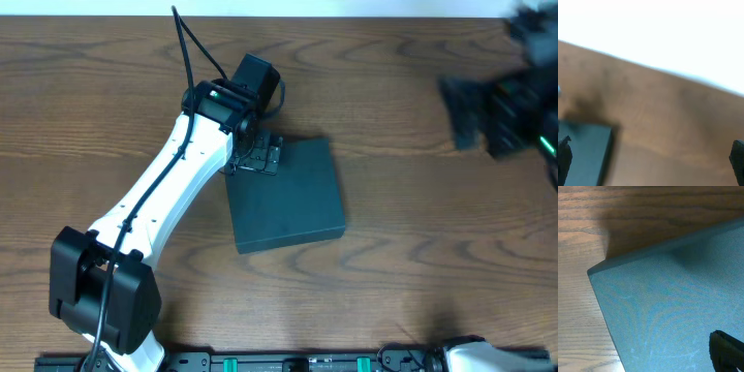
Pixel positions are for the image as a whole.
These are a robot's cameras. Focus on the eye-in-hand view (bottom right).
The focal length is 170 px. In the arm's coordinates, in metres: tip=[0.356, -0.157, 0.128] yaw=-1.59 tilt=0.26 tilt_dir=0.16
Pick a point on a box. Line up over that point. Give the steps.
Box: at (695, 289)
Spot straight below the gripper: (630, 304)
Offset right in the image ≈ 0.055 m
Offset up in the image ≈ 0.015 m
Image right, in the arm's axes = (cos(yaw), sin(yaw)) = (cos(-1.59), sin(-1.59)) = (-0.019, -1.000)
Image up, in the arm's axes = (-sin(yaw), cos(yaw)) = (1.000, -0.019)
Move = offset right * image right + offset up * image up = 0.055 * (-0.019, -1.000) + 0.015 * (1.000, -0.019) = (0.014, -0.055) m
Target = tip + move = (0.356, -0.157) + (0.014, -0.055) = (0.370, -0.212) m
Length of the move = sqrt(0.014^2 + (-0.055)^2) = 0.057 m
Already lined up (within 0.02 m)? 0.057 >= 0.02, so no
